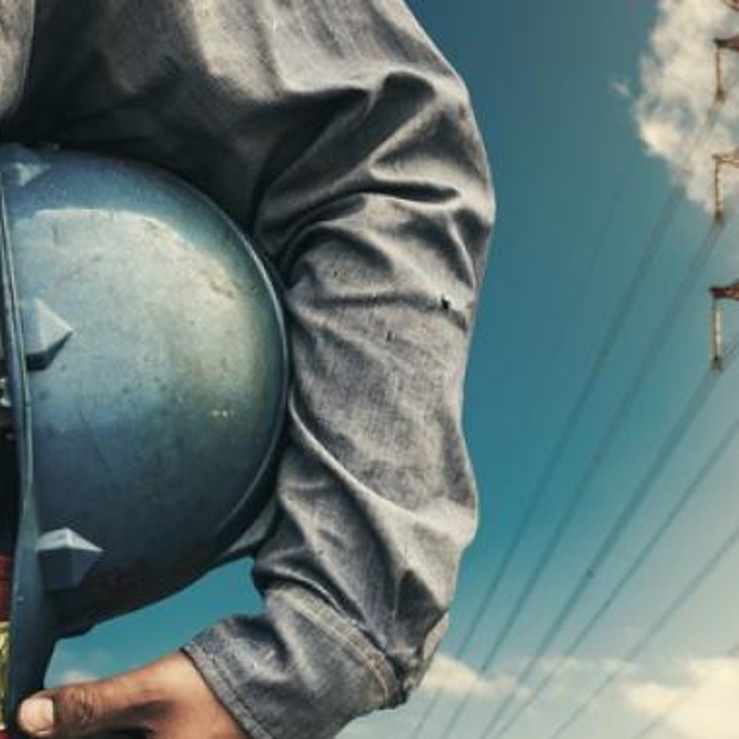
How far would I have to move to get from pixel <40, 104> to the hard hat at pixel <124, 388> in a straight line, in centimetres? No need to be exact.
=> about 20cm
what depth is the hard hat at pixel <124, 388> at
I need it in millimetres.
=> about 931mm
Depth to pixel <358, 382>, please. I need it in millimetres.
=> about 985mm
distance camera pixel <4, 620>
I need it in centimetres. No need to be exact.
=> about 89cm
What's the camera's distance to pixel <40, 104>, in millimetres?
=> about 1054mm
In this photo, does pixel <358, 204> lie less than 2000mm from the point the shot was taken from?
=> yes
